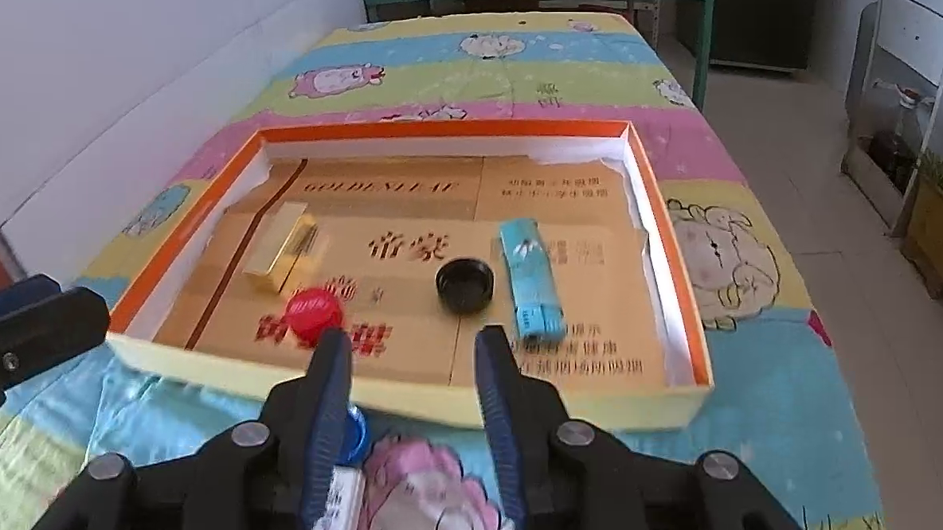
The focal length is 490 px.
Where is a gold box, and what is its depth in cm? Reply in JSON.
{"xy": [283, 251], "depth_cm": 28.2}
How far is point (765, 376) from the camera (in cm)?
18.6
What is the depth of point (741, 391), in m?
0.18
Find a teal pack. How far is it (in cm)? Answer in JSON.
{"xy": [530, 277], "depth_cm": 24.6}
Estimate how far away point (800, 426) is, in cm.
15.9
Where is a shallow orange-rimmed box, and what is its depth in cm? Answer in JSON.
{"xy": [670, 247], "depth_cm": 23.2}
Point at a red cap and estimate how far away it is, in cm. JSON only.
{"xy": [314, 311], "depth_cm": 24.7}
